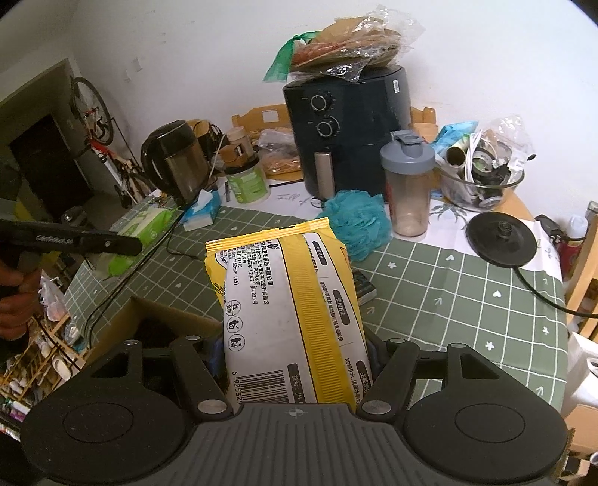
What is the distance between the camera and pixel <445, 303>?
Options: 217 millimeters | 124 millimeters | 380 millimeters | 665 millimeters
380 millimeters
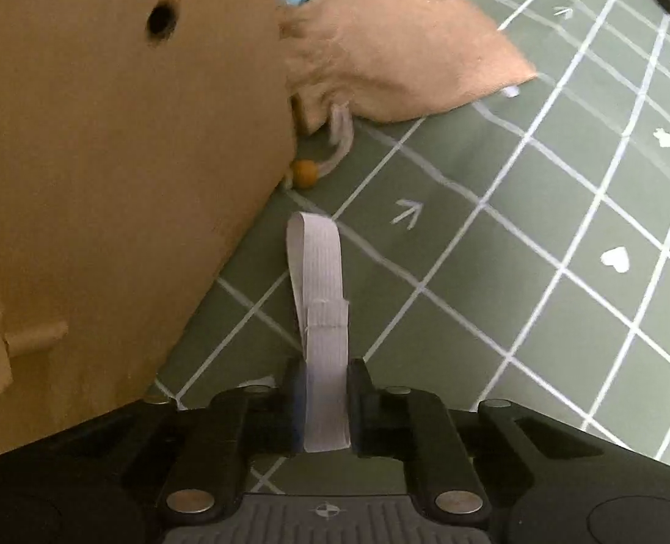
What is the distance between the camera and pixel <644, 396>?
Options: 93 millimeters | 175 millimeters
175 millimeters
